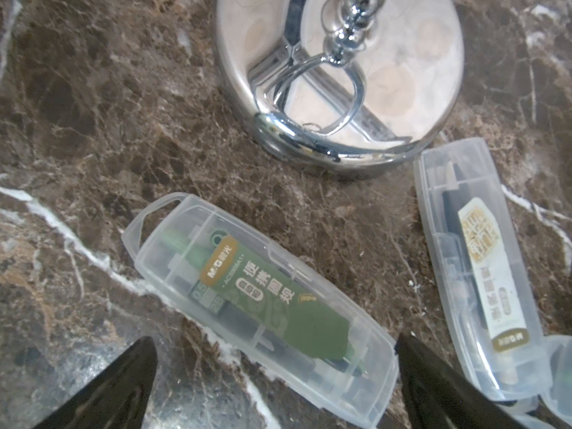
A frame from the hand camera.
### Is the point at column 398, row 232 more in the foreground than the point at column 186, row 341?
no

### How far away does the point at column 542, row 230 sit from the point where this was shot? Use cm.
about 16.2 cm

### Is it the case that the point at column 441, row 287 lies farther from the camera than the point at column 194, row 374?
yes

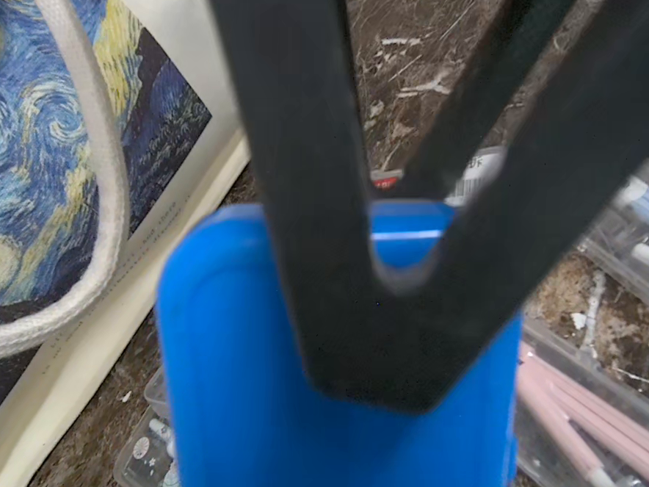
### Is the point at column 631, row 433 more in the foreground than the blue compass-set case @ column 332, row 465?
no

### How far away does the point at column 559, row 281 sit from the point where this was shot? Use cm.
about 21.3 cm

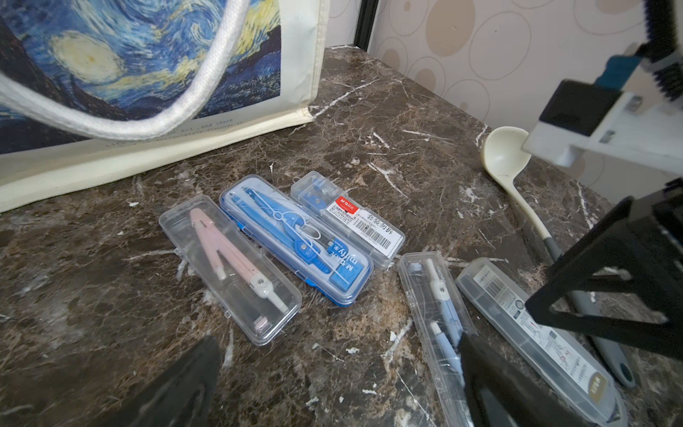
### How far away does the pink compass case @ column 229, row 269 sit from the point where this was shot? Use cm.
about 19.3 cm

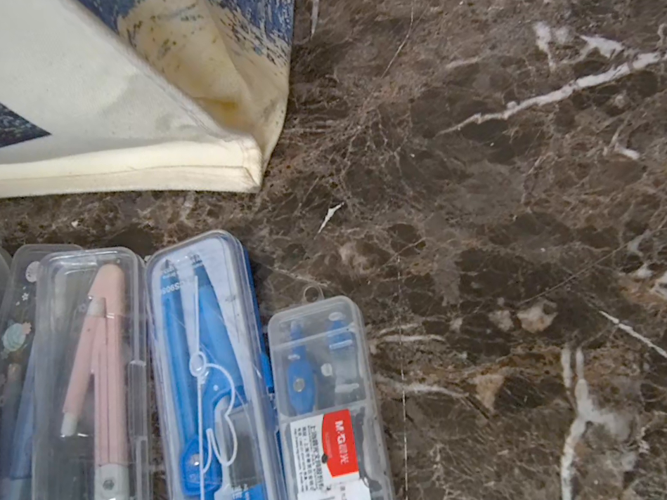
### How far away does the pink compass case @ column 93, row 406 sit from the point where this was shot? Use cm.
about 22.7 cm

